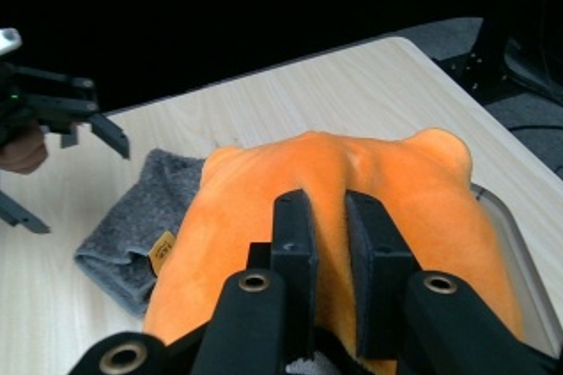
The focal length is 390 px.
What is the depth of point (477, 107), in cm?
50.6
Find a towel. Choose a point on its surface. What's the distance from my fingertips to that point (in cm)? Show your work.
Where the fingertips would meet: at (317, 215), depth ≈ 11.2 cm
Towel: at (137, 234), depth ≈ 34.1 cm
Ahead = object depth − fingertip depth = 34.1 − 11.2 = 22.9 cm
Right of the fingertips ≈ -14.1 cm
Down from the fingertips ≈ 3.0 cm
Straight-line distance = √(ahead² + right² + down²) = √(22.9² + (-14.1)² + 3.0²) = 27.1 cm
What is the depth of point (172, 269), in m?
0.100
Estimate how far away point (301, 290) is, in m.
0.072
